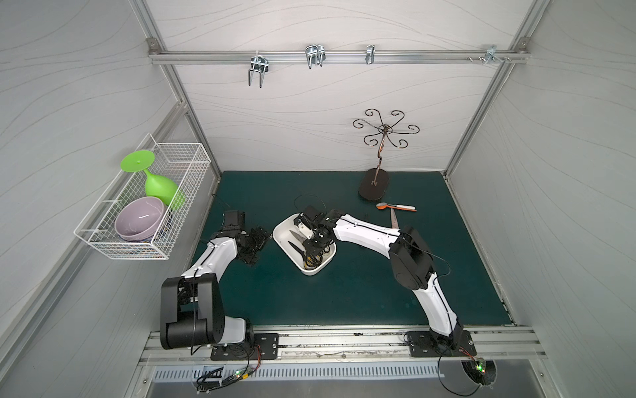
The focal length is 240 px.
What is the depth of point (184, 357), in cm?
74.8
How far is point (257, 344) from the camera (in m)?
0.75
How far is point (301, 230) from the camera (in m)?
0.87
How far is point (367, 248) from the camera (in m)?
0.63
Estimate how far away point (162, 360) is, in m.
0.73
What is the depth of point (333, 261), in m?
0.93
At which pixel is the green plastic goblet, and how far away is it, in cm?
(169, 191), 64.2 cm
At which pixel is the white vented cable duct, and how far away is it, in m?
(175, 372), 0.716 m
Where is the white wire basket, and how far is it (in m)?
(157, 193), 0.647 m
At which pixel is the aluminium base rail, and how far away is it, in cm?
(298, 345), 76.7 cm
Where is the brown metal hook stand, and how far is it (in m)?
(369, 188), 1.171 m
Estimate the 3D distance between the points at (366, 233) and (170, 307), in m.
0.43
